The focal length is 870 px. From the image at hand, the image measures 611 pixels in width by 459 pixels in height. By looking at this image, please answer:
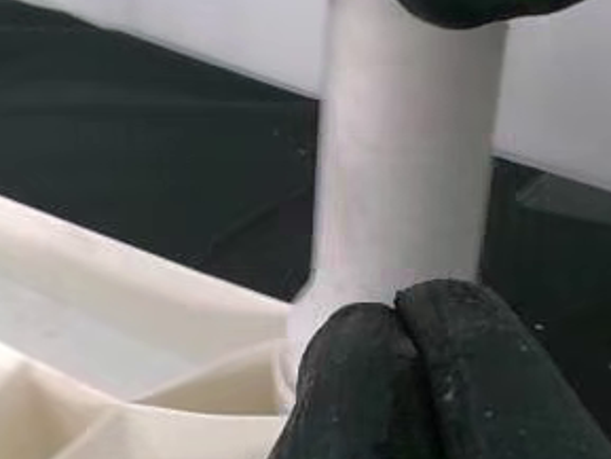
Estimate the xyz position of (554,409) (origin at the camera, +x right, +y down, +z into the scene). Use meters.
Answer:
(0.020, 0.014, 0.068)

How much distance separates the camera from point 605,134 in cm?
41.1

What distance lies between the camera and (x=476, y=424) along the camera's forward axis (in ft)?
0.217

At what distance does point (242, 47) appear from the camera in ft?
1.763

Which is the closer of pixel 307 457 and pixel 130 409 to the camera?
pixel 307 457

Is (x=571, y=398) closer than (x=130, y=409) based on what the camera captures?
Yes

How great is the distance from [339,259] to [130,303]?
0.094 m

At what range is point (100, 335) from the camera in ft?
0.893

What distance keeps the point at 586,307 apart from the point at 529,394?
0.269 metres

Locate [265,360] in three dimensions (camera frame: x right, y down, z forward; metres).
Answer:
(-0.010, 0.035, 0.228)

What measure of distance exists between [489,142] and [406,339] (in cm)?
11.6

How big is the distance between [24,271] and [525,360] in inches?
9.71

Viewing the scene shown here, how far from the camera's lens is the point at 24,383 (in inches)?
8.47

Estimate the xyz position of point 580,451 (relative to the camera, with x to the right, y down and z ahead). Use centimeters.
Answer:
(2.1, 1.7, 6.3)

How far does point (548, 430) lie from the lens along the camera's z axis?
0.214 ft

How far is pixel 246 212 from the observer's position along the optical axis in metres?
0.379

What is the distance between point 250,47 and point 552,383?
0.480m

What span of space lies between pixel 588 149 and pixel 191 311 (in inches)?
9.55

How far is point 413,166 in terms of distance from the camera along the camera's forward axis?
0.184m

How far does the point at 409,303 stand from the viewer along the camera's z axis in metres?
0.090
